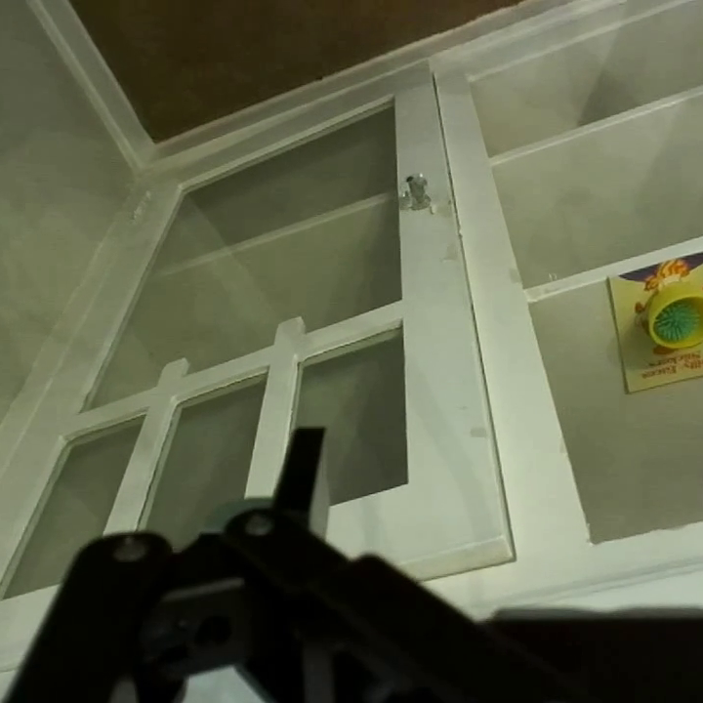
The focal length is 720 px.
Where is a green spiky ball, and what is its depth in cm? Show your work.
Position in the image: (678, 320)
Opposite edges: (654, 333), (698, 311)
Size in pixels = √((698 − 654)² + (333 − 311)²) = 49 px
Real size ≈ 4.0 cm
Distance = focal length × real size / size in pixels = 720 × 4.0 / 49 = 58.8 cm
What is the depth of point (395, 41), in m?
1.15
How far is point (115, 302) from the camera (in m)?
0.93
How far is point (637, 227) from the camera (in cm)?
92.1
